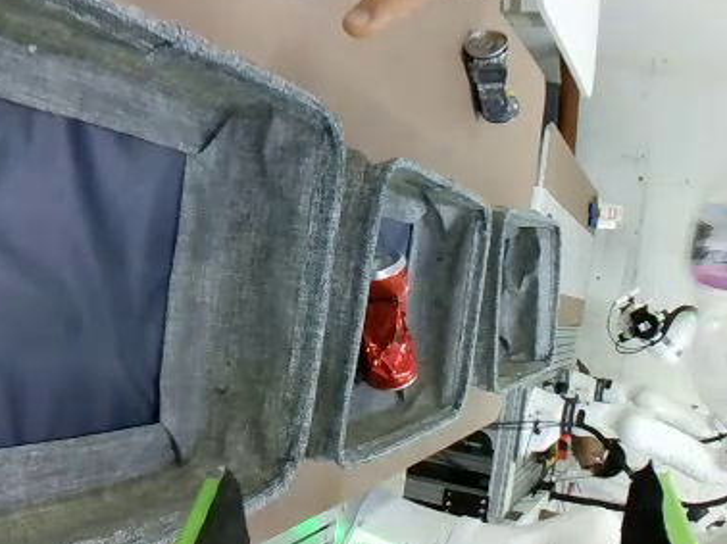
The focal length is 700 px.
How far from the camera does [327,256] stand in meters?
0.394

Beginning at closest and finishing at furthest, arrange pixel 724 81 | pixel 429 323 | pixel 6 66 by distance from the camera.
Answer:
pixel 6 66
pixel 429 323
pixel 724 81

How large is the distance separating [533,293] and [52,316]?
0.798 m

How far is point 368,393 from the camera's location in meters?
0.656

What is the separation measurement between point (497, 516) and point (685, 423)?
0.680 meters

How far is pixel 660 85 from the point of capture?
11.827ft

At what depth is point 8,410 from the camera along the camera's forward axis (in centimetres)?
30.2

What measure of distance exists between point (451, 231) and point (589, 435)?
62.79 inches

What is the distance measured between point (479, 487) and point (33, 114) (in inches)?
80.76

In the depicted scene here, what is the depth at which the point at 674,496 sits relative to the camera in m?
0.119

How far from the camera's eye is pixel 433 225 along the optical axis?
70.9cm

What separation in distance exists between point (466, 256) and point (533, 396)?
4.865 feet

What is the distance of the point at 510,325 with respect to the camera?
1035 mm

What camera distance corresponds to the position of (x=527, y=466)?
2.193 meters

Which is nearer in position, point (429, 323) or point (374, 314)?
point (374, 314)

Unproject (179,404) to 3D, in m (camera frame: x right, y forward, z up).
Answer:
(-0.110, 0.402, -0.078)

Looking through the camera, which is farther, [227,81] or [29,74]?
[227,81]

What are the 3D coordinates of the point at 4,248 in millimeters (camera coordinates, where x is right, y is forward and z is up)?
(-165, 292, 12)

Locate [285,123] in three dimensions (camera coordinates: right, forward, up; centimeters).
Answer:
(-4.5, 39.4, 8.5)

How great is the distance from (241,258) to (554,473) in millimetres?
2420

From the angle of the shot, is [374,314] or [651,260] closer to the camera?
[374,314]

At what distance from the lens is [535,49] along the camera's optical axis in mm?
1357

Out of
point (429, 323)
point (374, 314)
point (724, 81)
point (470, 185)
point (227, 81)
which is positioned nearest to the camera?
point (227, 81)
